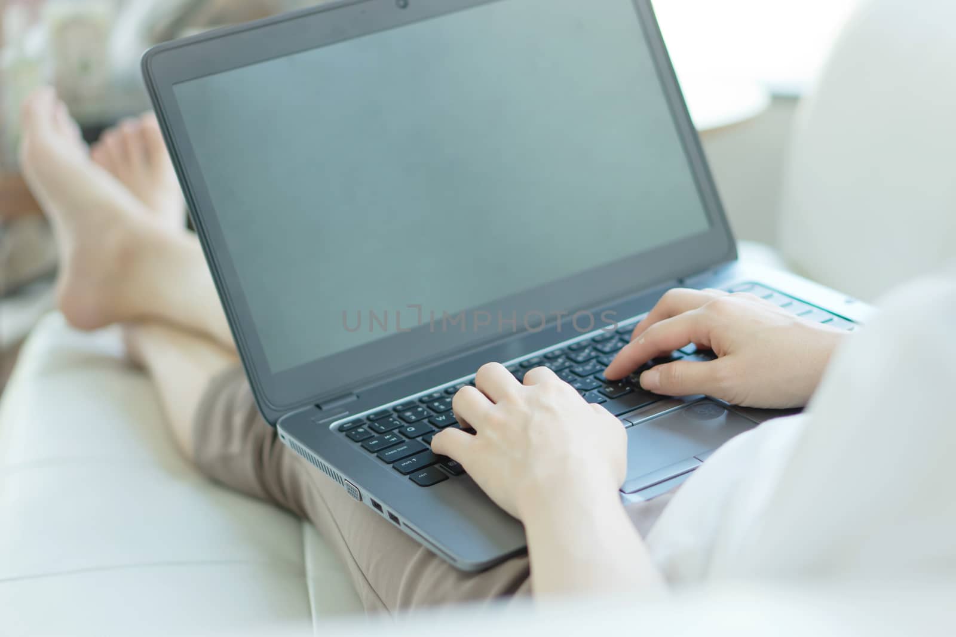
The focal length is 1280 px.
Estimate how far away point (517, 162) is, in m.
0.865
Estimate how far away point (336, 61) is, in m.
0.816
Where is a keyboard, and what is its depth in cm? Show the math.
Pixel: (563, 359)
Endpoints: (349, 439), (850, 321)
Apparent size = √((850 - 349)² + (439 - 321)²) = 515 px
Actual size ≈ 31.0 cm
Distance from the camera = focal length × actual size / apparent size = 1280 × 31.0 / 515 = 77.0 cm
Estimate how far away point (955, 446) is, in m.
0.492
